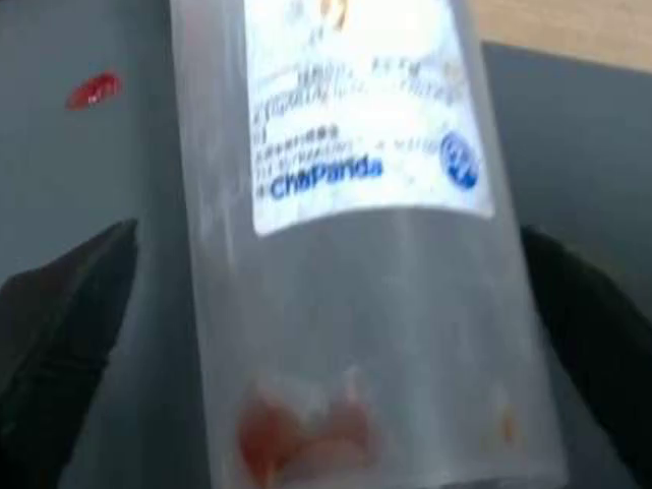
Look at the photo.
- depth to point (14, 141) (centimeters): 14.0
- nearest pick (point (214, 27), point (460, 342)): point (460, 342)
- point (66, 369)/point (540, 201) closer to camera: point (66, 369)
